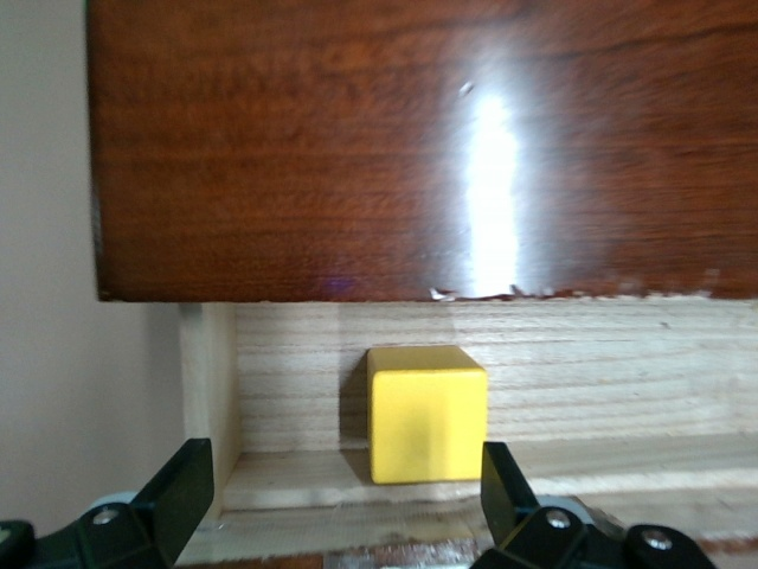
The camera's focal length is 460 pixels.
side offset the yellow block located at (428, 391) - Right by 1.2 in
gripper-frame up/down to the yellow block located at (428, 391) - Up by 0.5 in
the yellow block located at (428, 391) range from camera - 7.6 in
